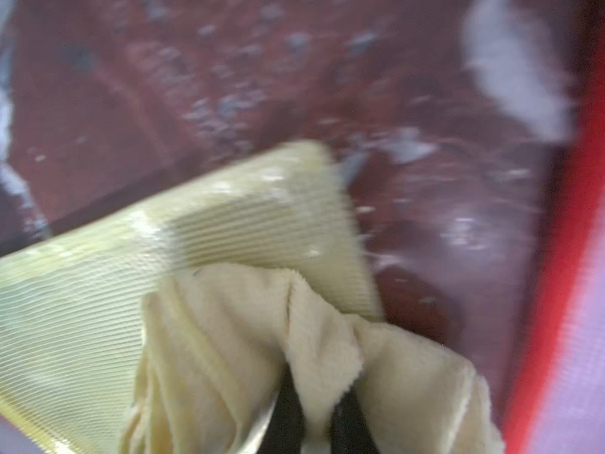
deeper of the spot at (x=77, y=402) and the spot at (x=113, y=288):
the spot at (x=77, y=402)
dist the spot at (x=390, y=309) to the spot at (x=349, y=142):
0.06 m
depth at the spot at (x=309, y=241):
0.09 m
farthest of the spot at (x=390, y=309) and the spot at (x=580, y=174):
the spot at (x=390, y=309)
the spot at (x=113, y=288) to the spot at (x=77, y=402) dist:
0.11 m
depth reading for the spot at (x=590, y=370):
0.09 m
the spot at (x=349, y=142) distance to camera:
0.07 m
